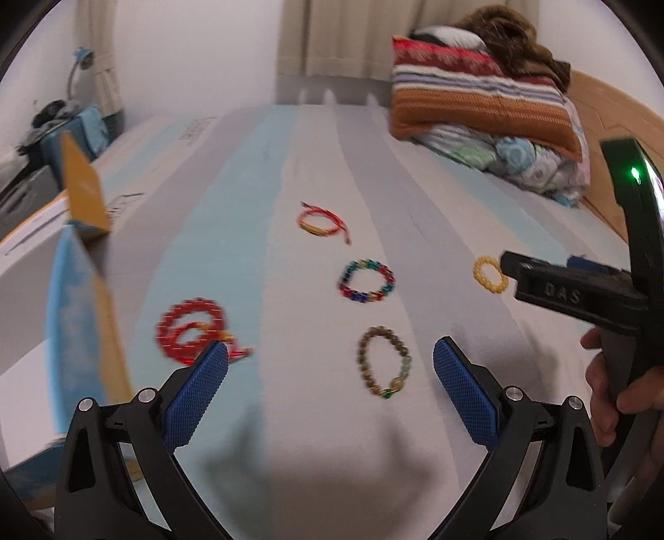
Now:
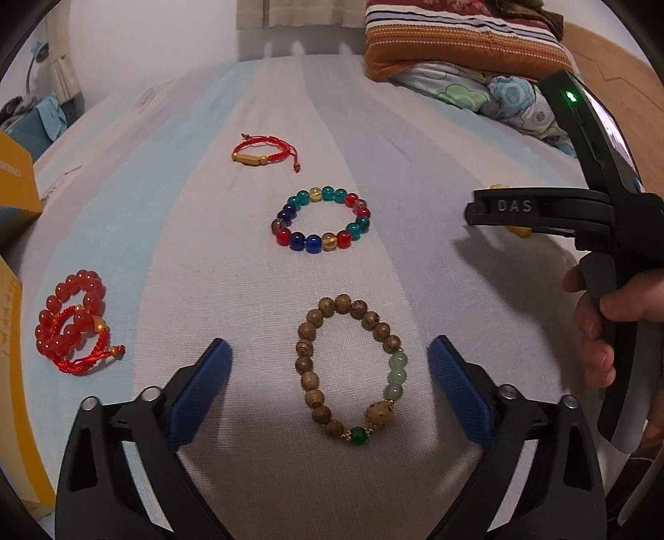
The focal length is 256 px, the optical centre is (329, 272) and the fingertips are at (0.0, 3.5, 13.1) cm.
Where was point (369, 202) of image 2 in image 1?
[394, 272]
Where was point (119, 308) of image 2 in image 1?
[241, 326]
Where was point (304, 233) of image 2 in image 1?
[357, 290]
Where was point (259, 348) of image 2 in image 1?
[336, 351]
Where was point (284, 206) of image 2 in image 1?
[343, 271]
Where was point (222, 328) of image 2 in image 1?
[314, 340]
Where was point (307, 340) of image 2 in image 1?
[362, 347]
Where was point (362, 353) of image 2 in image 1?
[389, 355]
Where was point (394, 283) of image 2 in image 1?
[407, 322]
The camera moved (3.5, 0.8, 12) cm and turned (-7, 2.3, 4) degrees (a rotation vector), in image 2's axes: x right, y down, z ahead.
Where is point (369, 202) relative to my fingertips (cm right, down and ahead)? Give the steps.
In image 1: (394, 272)
Lens distortion: small
Without the rotation = (394, 272) rotated by (7, -2.3, -4) degrees = (382, 237)
Disparity in y = 237 - 202 = 35 px
Pixels from centre = 237 - 272 = -35 px
Depth = (focal length * move down - pixels from centre * move ahead) / disparity = (256 * 0.8 - (-35) * 12) / 35 = (204.8 - (-420)) / 35 = 624.8 / 35 = 17.9 cm
Right of the camera ≈ 2.9 cm
Down from the camera ≈ -5.1 cm
From the fingertips = (right, down, depth) - fingertips = (2.9, -5.1, 17.9) - (0.0, 3.5, 13.1) = (2.9, -8.6, 4.8) cm
Between the fingers? no
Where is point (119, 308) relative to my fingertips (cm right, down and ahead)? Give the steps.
In image 1: (241, 326)
Lens distortion: too large to triangulate
Depth ≈ 11.6 cm
Right of the camera ≈ -12.9 cm
Down from the camera ≈ 2.2 cm
From the fingertips = (right, down, depth) - fingertips = (-12.9, 2.2, 11.6) - (0.0, 3.5, 13.1) = (-12.9, -1.3, -1.5) cm
Between the fingers? no
